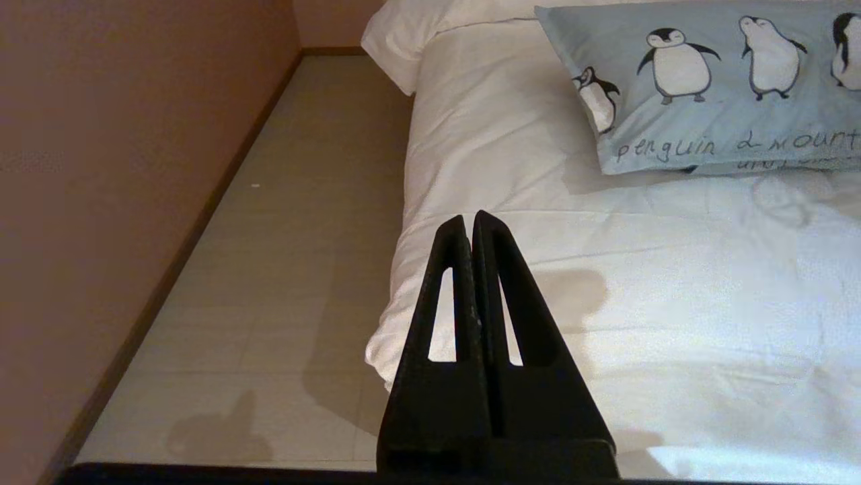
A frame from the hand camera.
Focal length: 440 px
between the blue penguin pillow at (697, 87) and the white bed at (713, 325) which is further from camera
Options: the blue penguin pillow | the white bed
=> the blue penguin pillow
